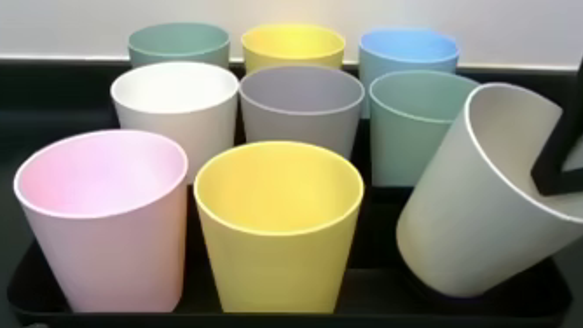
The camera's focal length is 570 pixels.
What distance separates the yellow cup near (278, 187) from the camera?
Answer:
11.5 in
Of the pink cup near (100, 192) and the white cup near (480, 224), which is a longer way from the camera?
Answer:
the pink cup
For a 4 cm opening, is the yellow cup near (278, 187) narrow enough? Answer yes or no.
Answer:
no
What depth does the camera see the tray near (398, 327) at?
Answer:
10.0 in
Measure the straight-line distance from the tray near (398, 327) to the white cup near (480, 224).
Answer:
2.4 in
